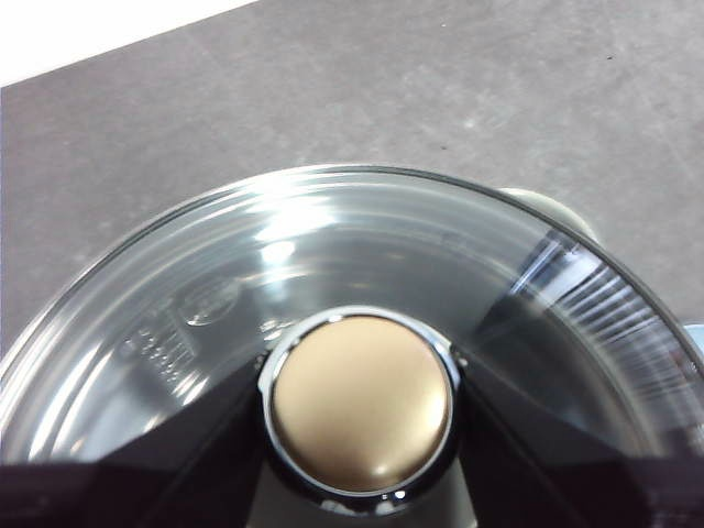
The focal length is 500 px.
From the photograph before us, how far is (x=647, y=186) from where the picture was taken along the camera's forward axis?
1.327ft

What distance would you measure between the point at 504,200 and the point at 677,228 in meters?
0.286

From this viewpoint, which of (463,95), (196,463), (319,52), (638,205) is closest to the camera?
(196,463)

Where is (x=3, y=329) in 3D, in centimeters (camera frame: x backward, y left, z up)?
(-32.6, 23.2, -4.2)

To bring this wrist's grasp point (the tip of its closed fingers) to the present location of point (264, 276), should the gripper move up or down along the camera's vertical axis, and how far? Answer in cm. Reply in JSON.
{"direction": "up", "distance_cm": 2.3}

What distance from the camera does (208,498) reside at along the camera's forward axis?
9.2 cm

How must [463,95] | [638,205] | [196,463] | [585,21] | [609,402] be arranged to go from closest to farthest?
1. [196,463]
2. [609,402]
3. [638,205]
4. [463,95]
5. [585,21]

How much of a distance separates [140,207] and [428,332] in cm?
33.2

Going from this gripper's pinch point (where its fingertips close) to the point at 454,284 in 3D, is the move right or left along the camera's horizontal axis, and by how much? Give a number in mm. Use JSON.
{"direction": "right", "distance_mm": 33}

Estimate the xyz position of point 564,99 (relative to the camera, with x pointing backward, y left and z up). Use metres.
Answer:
(-0.460, -0.187, 0.151)

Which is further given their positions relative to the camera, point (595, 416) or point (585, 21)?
point (585, 21)

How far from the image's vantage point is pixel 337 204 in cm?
17.6

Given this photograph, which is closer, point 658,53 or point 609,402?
point 609,402

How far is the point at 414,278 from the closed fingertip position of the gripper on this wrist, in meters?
0.053

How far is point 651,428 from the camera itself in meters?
0.141

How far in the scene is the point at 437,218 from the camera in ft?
0.567

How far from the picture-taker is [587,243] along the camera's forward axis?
0.530ft

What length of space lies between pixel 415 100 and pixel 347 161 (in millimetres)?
97

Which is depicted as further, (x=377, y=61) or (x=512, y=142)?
(x=377, y=61)

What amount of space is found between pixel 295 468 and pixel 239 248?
0.095m

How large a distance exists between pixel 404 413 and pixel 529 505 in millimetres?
27

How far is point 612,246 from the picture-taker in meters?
0.371

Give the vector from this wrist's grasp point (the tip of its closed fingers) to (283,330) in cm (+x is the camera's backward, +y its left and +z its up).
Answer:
(-4.3, 2.7, 0.4)

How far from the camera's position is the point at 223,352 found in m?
0.172

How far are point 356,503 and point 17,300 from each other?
338 mm

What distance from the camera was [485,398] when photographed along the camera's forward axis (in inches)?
4.06

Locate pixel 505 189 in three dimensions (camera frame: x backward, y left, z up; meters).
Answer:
(-0.398, -0.115, 0.060)
